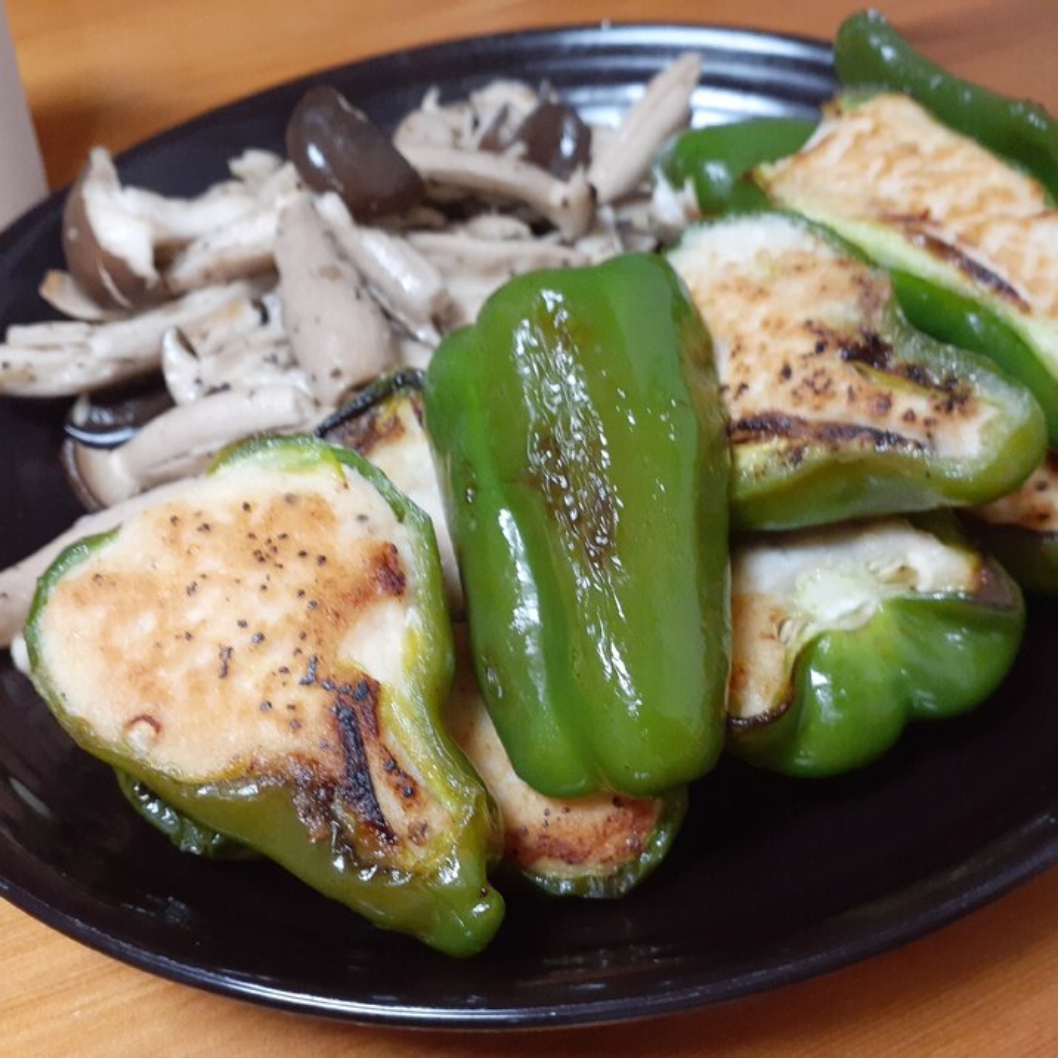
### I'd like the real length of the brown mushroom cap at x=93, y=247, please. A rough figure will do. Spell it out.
one inch

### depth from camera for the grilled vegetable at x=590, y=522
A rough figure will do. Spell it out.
nine inches

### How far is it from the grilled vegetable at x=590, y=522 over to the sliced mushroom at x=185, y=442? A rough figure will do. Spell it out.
three inches

